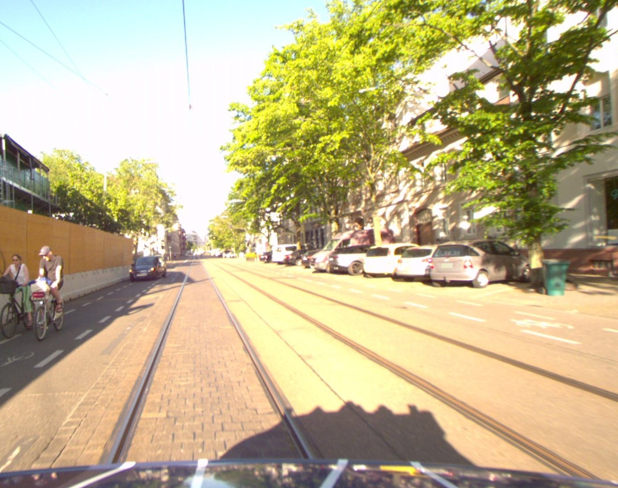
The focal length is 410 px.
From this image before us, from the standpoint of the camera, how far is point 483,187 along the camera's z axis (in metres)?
13.7

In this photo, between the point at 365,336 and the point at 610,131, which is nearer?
the point at 365,336

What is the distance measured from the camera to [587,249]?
1828 centimetres

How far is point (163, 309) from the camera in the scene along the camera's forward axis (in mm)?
11672

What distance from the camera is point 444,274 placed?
610 inches

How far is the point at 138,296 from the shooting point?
1522cm

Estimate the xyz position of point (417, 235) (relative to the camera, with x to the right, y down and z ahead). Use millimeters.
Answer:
(6507, -509, 29741)

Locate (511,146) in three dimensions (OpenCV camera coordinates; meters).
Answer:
(5.86, -2.98, 14.84)

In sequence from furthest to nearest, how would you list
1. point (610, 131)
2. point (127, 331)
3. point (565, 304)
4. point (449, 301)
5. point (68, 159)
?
point (68, 159), point (610, 131), point (449, 301), point (565, 304), point (127, 331)

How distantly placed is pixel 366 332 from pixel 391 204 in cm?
2501

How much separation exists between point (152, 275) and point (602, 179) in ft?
68.7

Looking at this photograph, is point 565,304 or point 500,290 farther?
point 500,290

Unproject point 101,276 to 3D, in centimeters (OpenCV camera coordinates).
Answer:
(-1041, 159, 1883)

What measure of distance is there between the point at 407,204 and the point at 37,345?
1043 inches

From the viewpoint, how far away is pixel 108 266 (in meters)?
20.8

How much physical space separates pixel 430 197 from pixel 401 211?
374 centimetres

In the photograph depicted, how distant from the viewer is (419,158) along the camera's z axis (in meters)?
28.8

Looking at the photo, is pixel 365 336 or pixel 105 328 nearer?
pixel 365 336

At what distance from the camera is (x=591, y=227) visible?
18141mm

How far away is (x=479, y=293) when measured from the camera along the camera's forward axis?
590 inches

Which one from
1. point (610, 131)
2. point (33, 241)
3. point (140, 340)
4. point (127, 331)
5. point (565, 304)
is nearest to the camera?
point (140, 340)

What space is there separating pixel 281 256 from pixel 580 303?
30.7 meters

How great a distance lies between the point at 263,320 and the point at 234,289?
7963mm
